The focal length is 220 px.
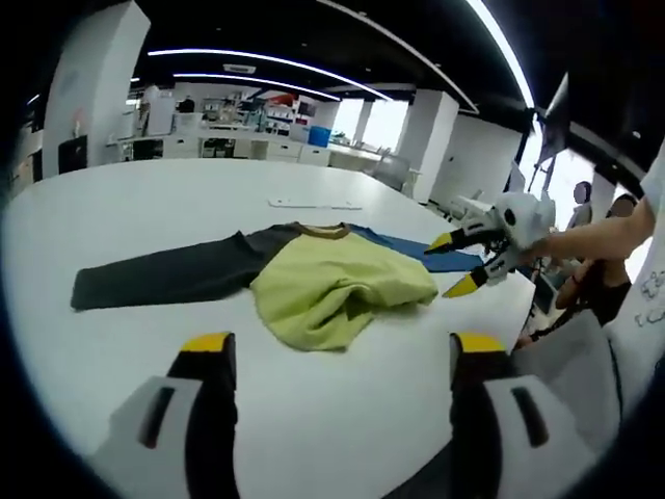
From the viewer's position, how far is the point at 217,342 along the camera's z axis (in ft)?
0.271

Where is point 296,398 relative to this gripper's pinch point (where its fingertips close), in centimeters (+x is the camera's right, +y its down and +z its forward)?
(-3.8, 9.2, 4.0)

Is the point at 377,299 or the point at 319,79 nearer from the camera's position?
the point at 377,299

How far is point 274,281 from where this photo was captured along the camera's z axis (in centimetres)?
28.2

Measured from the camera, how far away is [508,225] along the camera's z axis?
0.223 metres

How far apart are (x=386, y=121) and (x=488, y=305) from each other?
19.287ft

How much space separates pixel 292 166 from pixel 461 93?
4154 mm

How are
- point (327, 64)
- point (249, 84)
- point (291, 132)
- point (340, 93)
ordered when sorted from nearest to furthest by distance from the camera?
point (291, 132)
point (327, 64)
point (249, 84)
point (340, 93)

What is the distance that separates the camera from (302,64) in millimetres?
3541

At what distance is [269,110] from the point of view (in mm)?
5002

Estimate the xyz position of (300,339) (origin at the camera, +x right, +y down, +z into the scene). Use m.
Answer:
(-0.044, 0.103, 0.221)

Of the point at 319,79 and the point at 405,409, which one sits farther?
the point at 319,79

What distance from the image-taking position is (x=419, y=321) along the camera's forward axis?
30.3cm

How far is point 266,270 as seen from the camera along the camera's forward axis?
30.0cm

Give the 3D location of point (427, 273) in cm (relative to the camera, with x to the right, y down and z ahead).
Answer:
(15.1, 5.1, 35.9)

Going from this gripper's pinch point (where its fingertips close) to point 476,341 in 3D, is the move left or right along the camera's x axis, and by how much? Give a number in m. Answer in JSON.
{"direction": "right", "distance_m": 0.071}

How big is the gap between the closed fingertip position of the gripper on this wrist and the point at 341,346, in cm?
12.9

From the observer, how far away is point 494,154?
364.5 centimetres

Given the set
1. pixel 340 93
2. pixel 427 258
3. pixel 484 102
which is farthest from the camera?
pixel 340 93

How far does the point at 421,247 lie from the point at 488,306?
0.233 meters

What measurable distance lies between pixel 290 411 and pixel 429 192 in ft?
16.282

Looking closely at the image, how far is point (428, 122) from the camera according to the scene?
3.647m

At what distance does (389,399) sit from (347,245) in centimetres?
30.5

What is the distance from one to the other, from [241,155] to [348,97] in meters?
3.958

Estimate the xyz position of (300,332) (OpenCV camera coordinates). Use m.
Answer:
(-0.044, 0.096, 0.224)

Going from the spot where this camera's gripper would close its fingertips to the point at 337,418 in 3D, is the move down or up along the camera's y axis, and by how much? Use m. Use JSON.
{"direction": "down", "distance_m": 0.109}

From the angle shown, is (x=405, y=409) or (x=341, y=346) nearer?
(x=405, y=409)
